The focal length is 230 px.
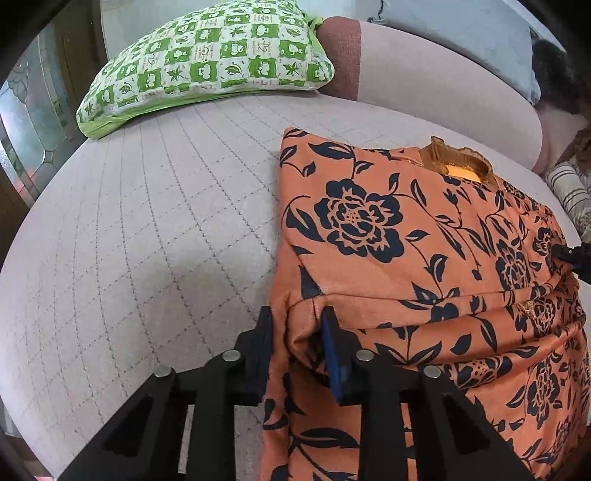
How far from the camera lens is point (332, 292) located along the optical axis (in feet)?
0.431

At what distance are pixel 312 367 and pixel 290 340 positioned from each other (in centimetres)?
2.0

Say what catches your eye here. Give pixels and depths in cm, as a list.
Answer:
- orange floral garment [406,259]: 15.3 cm
- quilted sofa seat [147,241]: 17.1 cm
- collar [459,167]: 24.6 cm

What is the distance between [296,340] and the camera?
4.58 inches

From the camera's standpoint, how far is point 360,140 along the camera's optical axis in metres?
0.274

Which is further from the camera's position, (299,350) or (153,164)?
(153,164)

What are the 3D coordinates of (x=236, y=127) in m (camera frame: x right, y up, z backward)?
(-0.081, 0.177, -0.277)

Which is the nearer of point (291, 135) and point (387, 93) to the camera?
point (291, 135)

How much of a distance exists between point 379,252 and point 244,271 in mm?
98

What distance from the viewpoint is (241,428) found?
102 mm

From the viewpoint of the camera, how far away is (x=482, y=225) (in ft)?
0.582

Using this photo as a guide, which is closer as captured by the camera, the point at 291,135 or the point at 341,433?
the point at 341,433

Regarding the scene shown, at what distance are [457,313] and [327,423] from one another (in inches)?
4.59

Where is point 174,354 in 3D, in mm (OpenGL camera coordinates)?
(-78, -66, -124)

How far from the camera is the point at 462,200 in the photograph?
0.630 ft

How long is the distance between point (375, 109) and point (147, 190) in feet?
1.348

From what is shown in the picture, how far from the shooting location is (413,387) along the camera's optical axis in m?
0.063

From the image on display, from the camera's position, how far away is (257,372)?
0.252ft
